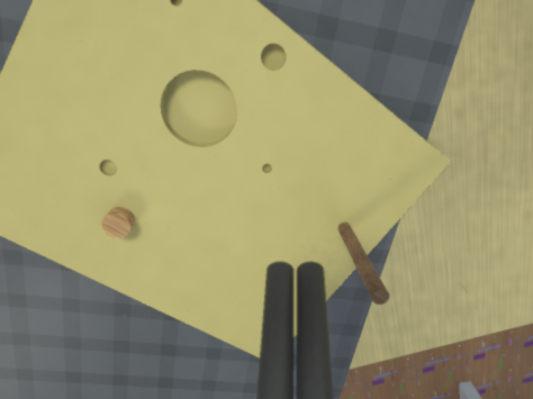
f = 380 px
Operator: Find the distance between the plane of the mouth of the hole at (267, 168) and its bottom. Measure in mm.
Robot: 3
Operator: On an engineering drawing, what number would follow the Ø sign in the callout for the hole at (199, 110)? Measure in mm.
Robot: 36
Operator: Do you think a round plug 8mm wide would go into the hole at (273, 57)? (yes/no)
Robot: yes
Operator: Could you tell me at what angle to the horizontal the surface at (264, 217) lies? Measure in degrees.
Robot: 0
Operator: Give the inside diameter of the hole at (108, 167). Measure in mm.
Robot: 8
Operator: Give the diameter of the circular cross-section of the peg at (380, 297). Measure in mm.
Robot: 7
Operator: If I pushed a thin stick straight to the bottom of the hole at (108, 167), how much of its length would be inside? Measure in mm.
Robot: 3
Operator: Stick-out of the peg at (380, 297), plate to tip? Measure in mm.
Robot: 66
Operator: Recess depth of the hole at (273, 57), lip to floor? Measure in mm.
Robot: 6
